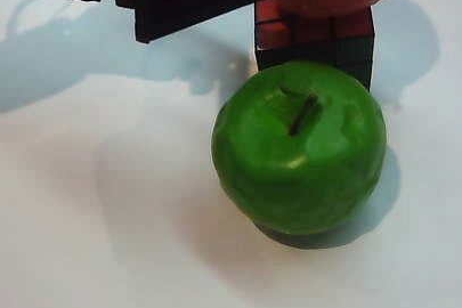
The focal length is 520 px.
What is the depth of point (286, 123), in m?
0.23
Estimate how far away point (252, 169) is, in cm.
22.2
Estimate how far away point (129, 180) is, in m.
0.31
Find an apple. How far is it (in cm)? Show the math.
Position in the image: (299, 137)
Edges: (238, 208), (361, 85)
Size in the image = √((361 − 238)² + (208 − 85)²) = 174 px
True size ≈ 7.6 cm
Distance from the camera = focal length × true size / size in the image = 520 × 7.6 / 174 = 22.7 cm
